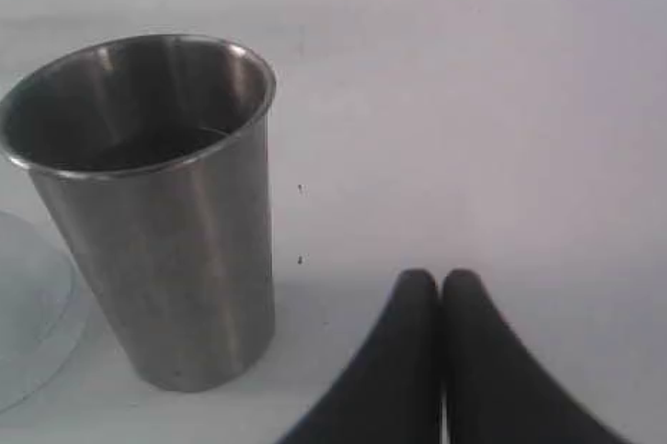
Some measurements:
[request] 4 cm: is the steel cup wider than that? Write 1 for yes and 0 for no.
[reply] 1
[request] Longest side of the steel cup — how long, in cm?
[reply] 14.2
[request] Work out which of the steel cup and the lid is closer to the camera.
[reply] steel cup
